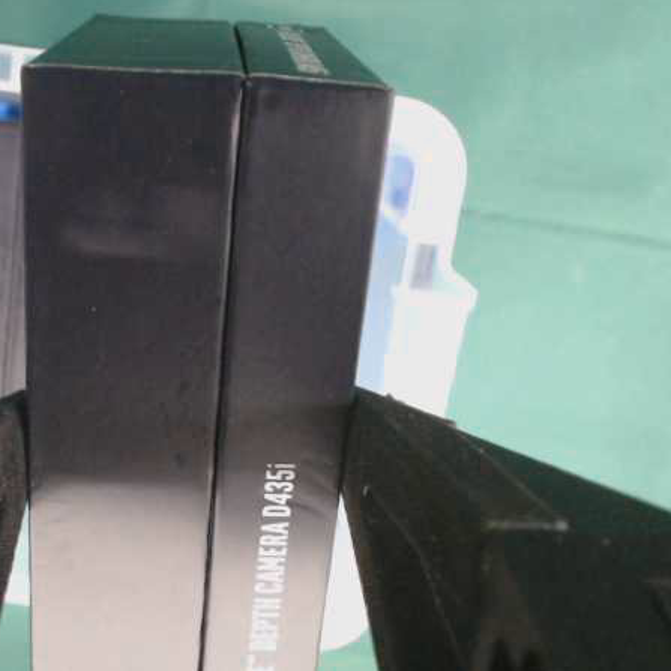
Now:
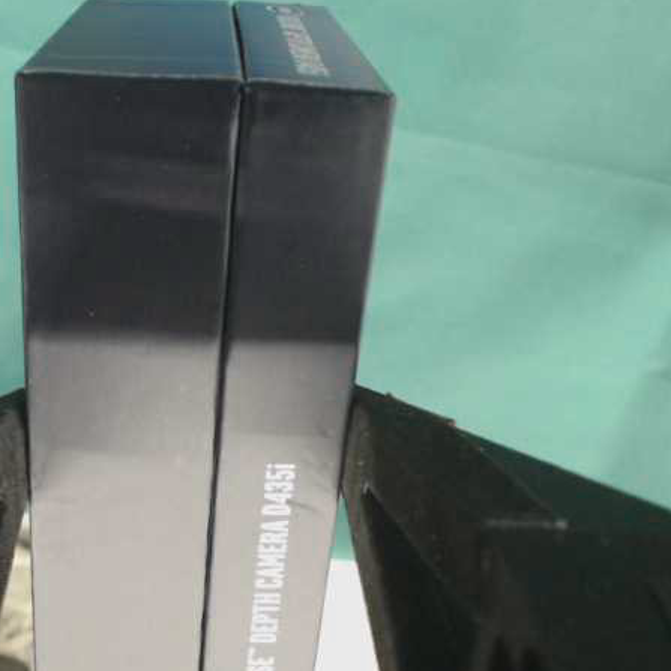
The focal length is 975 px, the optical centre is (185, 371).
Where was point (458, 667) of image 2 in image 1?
on the gripper
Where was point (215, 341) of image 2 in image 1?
moved
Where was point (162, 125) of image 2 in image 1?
moved
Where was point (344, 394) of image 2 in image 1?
moved
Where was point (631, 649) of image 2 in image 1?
on the gripper
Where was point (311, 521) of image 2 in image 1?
moved
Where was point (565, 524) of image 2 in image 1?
on the gripper
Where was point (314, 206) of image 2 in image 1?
moved
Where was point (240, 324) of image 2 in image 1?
moved
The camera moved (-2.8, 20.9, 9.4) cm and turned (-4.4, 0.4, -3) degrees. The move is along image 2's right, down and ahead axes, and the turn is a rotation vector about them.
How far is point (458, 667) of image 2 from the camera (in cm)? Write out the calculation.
Match in image 1: it moves with the camera, so can't triangulate
Depth ≈ 11.5 cm
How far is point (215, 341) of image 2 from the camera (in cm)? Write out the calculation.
Match in image 1: it moved, so can't triangulate
Depth ≈ 13.4 cm
